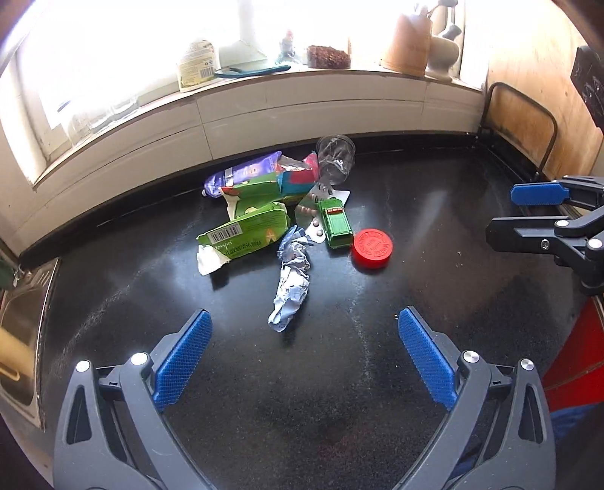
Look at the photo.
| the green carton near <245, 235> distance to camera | 0.277 metres |
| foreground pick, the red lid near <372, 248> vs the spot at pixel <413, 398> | the spot at pixel <413, 398> |
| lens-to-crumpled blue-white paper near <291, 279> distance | 0.237 metres |
